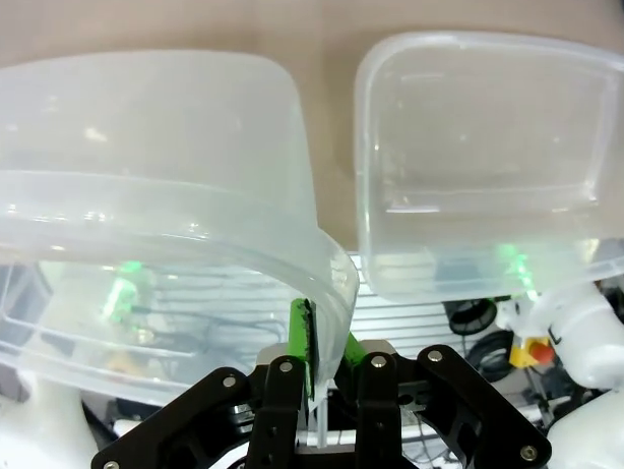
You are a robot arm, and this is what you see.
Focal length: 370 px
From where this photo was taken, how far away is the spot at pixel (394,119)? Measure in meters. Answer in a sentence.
Its depth is about 0.309 m.
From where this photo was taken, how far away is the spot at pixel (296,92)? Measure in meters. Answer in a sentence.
Its depth is about 0.295 m.
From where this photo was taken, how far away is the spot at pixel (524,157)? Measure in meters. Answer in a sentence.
Its depth is about 0.324 m.
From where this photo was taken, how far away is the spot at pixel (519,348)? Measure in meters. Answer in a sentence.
Its depth is about 0.626 m.
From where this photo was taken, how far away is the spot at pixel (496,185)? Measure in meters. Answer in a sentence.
Its depth is about 0.343 m.
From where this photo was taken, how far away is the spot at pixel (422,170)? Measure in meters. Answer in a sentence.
Its depth is about 0.336 m.
